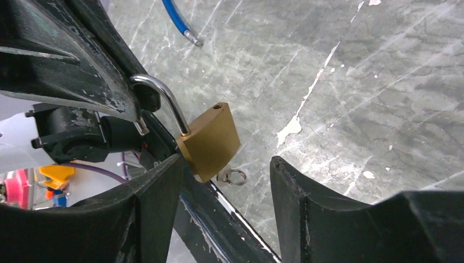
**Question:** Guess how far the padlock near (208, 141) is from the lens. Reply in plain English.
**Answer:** Its depth is about 5.0 inches.

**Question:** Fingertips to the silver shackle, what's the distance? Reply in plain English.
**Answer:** 2.7 inches from the fingertips.

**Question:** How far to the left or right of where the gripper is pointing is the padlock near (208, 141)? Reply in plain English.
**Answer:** Something like 0.3 inches to the left.

